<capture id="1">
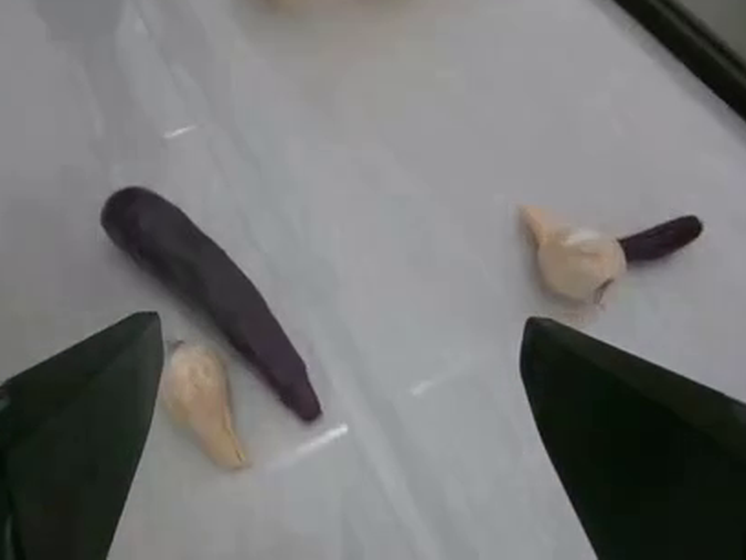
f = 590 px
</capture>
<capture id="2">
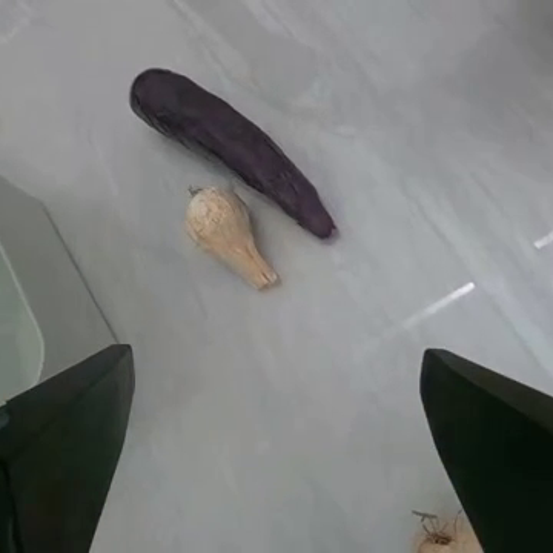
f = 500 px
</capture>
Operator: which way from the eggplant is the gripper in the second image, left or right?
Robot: right
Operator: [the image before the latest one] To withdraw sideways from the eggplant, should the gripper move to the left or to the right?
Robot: right
